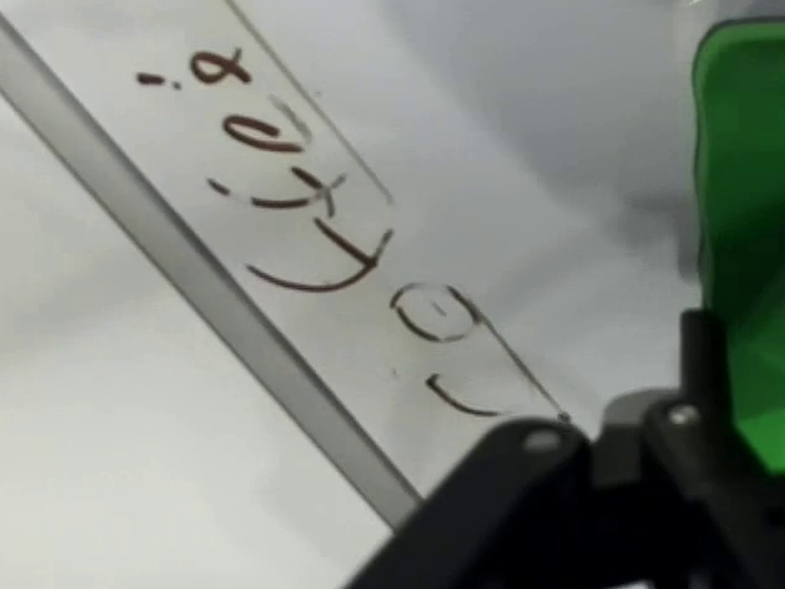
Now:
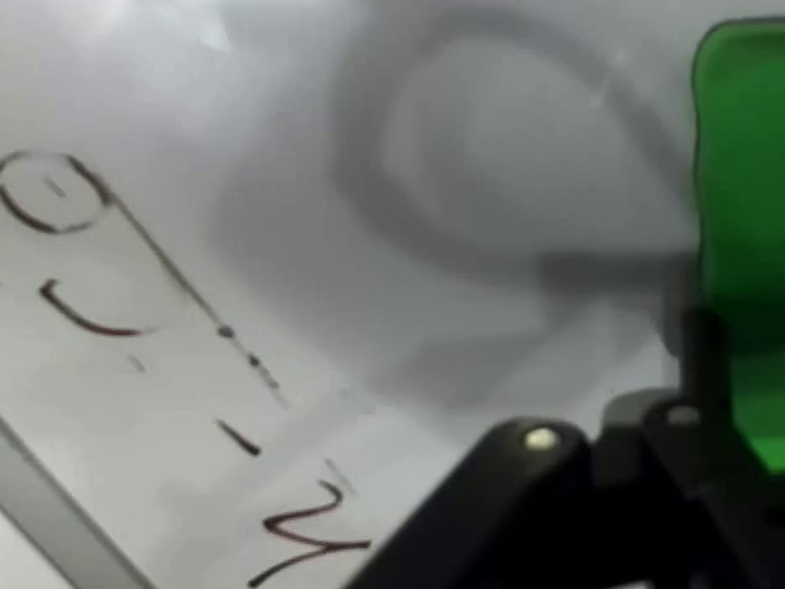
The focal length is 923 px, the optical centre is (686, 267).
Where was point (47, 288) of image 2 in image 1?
[431, 380]
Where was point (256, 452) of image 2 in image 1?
hidden
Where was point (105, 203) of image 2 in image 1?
[475, 321]
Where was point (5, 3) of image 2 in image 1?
[406, 177]
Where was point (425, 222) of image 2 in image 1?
hidden
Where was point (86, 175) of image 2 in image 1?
[462, 301]
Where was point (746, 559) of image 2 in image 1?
on the gripper
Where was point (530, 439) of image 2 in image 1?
on the gripper
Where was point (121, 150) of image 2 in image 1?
[489, 283]
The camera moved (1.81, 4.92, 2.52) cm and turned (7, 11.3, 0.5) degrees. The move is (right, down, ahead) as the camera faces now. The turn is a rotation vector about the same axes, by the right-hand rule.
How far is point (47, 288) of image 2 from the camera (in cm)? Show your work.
In image 1: (431, 380)
Lens distortion: small
Without the rotation = (431, 380) rotated by (-7, -11.3, -0.5) degrees = (213, 515)
Parallax in y = 515 - 288 = 227 px
Pixels from centre = 515 - 267 = 248 px
Depth = (focal length · move down - pixels from centre · move ahead) / parallax = (923 · 4.92 - 248 · 2.52) / 227 = (4541.16 - 624.96) / 227 = 3916.2 / 227 = 17.3 cm
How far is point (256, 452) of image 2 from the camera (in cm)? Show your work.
In image 1: hidden, so can't triangulate
Depth ≈ 18.7 cm
